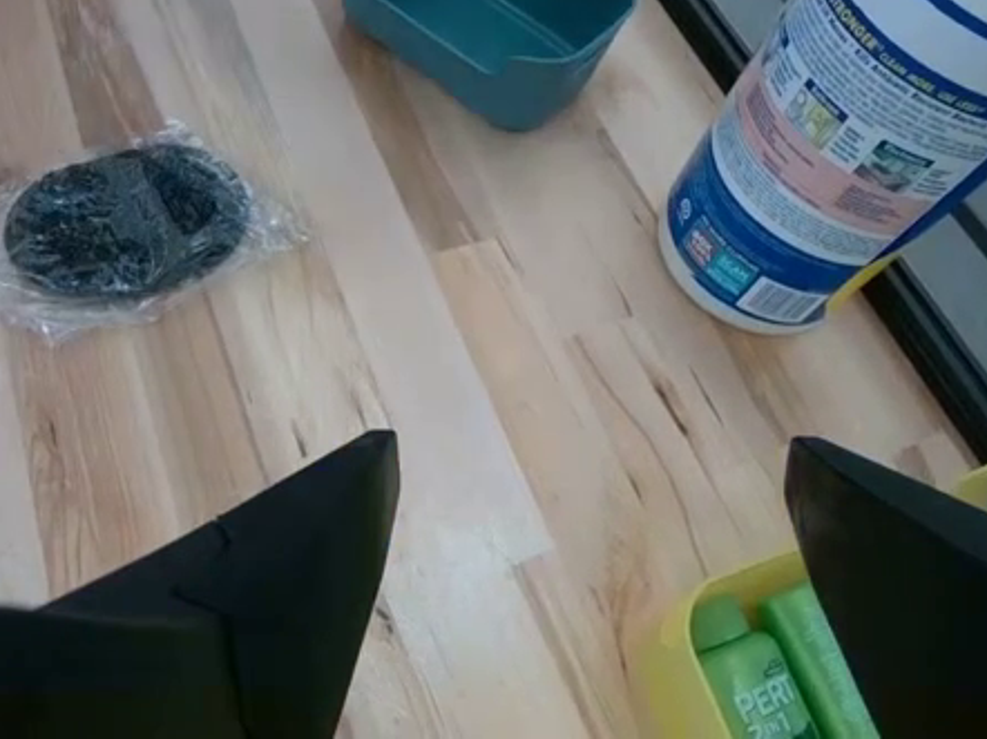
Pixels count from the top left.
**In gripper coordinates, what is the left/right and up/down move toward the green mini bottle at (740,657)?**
7.1 cm right, 15.2 cm down

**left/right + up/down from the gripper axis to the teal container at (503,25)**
2.4 cm left, 8.1 cm up

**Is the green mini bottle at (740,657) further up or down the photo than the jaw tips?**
down

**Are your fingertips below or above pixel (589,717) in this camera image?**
above

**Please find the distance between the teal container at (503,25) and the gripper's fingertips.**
39.1 cm

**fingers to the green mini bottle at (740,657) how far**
20.5 cm

